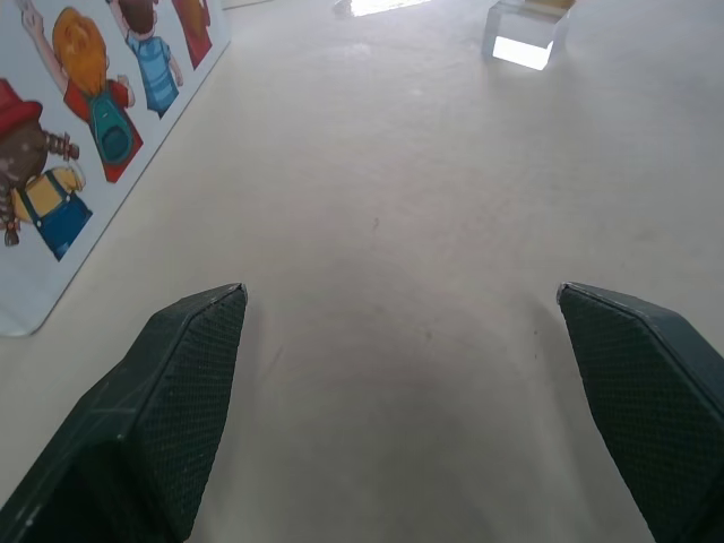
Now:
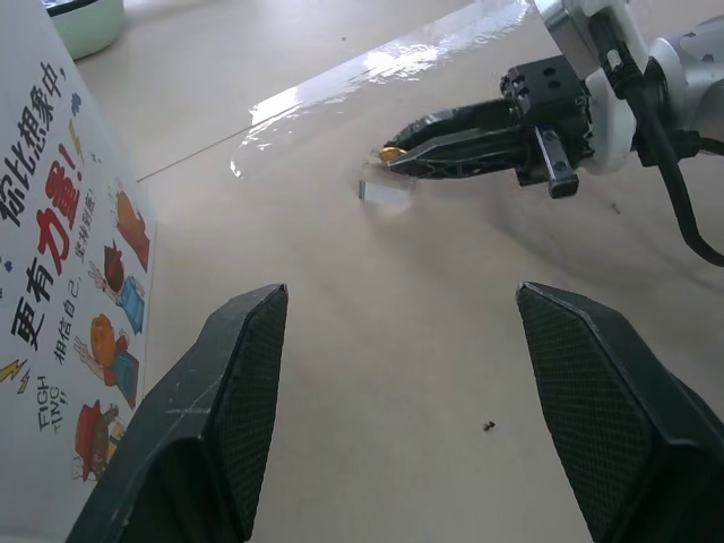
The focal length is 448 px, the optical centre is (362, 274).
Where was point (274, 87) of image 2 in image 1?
out of view
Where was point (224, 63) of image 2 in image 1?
out of view
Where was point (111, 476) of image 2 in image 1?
on the gripper
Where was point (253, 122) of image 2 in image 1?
out of view
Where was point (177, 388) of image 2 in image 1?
on the gripper
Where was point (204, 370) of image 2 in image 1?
on the gripper
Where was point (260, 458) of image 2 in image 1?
on the gripper
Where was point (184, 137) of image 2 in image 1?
out of view
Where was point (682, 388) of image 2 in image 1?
on the gripper
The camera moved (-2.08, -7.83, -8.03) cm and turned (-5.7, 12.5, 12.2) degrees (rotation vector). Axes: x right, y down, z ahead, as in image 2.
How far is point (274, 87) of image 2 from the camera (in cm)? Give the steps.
Match in image 1: out of view, so can't triangulate
Depth by eye ≈ 34.6 cm
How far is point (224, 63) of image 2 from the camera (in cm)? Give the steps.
Match in image 1: out of view, so can't triangulate
Depth by eye ≈ 37.2 cm
